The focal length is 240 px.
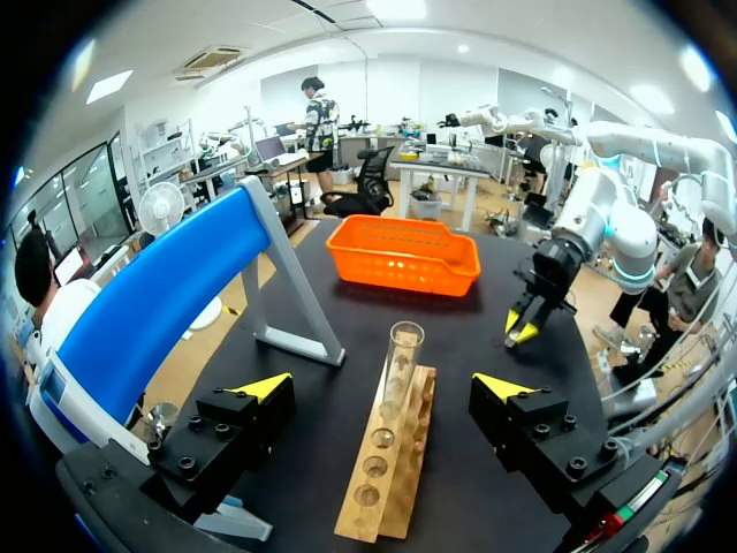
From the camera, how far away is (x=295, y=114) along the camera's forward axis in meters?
4.283

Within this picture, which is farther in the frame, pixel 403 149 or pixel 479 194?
pixel 479 194

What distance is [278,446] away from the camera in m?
0.251

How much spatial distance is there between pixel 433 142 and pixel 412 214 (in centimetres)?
83.2

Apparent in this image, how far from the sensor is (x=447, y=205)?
280.4 cm

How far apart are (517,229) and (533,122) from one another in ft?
3.809

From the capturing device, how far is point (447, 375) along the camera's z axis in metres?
0.342

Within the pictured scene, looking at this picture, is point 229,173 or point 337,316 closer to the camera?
point 337,316

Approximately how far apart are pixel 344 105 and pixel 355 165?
6.059 feet

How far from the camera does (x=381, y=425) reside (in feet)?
0.683

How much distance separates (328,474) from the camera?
0.230 meters

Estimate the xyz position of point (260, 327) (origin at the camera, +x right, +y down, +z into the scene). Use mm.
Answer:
(-197, 65, 366)

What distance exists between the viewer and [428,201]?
2292 millimetres

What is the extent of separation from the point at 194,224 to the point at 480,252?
2.016 feet

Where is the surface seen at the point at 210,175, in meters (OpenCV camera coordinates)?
(-1.939, -1.285, 2.069)

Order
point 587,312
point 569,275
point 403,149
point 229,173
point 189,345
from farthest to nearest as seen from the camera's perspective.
point 229,173 > point 403,149 > point 587,312 > point 189,345 > point 569,275

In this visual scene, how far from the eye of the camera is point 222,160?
8.311ft

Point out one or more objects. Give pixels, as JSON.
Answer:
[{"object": "test tube", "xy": [403, 357]}]
